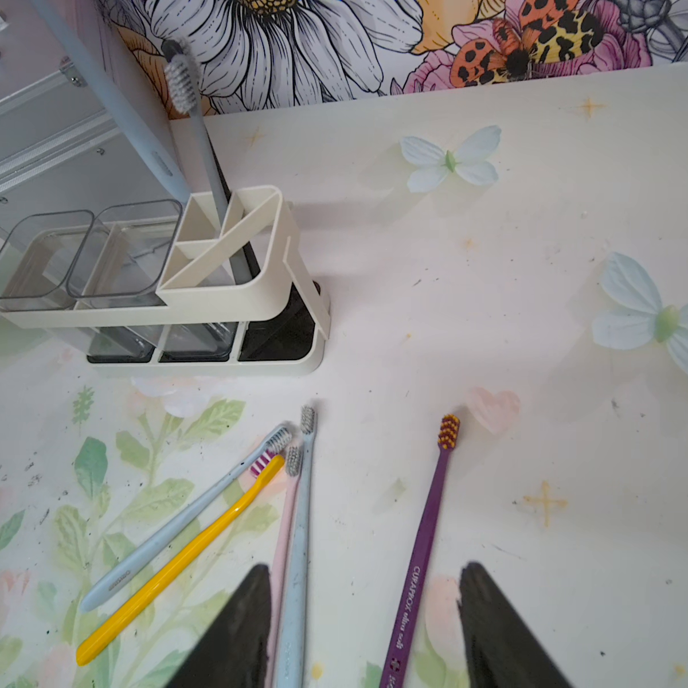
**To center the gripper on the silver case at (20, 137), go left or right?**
Left.

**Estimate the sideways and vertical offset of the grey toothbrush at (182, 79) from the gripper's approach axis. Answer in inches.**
Left: 3.8 inches and up: 4.7 inches.

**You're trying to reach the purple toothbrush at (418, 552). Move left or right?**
Right.

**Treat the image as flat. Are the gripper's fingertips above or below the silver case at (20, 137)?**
Below.

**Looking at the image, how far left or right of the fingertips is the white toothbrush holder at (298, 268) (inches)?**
Left: 1.9 inches.

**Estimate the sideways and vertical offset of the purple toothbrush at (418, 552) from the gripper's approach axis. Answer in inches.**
Right: 1.3 inches and down: 5.1 inches.

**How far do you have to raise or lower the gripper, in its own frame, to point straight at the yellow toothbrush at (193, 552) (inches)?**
Down: 6.0 inches.

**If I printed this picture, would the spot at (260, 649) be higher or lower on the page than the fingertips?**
Lower.

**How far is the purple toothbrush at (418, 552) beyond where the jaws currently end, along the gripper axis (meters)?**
Roughly 0.109 meters.

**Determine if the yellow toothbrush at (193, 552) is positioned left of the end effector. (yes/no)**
Yes.

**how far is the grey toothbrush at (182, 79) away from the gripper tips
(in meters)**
Roughly 0.232 meters.

